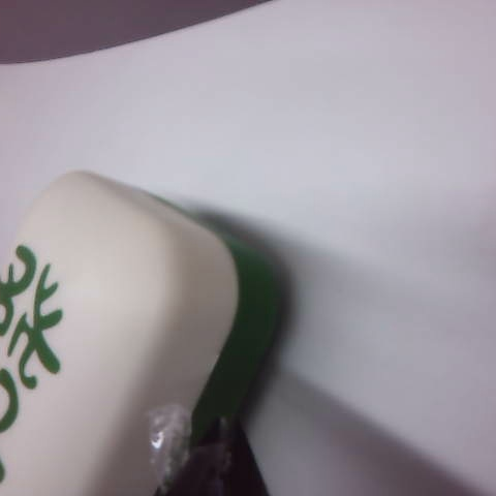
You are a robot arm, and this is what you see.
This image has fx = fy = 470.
- Where does the block located at (90, 352) sit, left or right, with respect to the gripper?
- left
